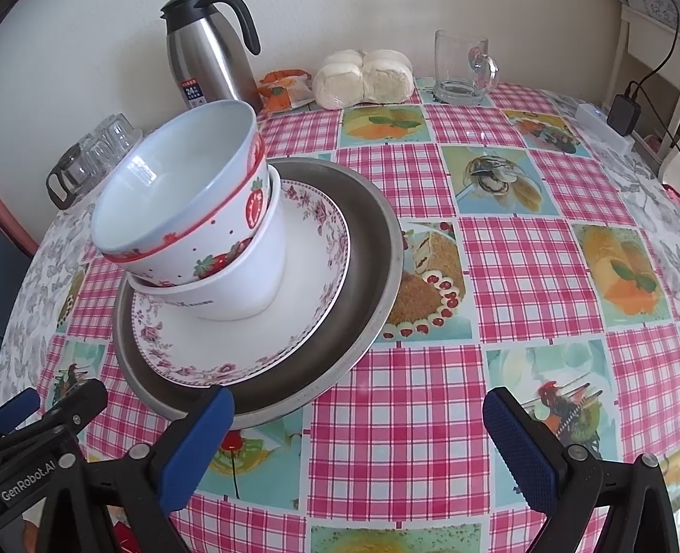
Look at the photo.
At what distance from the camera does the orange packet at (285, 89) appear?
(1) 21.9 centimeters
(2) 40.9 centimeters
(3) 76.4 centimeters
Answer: (2)
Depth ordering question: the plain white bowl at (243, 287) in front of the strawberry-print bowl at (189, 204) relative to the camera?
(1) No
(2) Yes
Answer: (1)
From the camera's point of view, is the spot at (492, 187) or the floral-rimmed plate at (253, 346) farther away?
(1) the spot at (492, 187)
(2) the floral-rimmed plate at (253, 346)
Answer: (1)
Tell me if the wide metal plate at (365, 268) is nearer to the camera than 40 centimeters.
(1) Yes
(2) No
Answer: (1)
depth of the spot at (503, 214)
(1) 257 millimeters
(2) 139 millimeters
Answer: (1)
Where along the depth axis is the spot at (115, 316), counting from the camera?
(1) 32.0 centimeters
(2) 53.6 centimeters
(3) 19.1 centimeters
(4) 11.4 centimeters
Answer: (3)
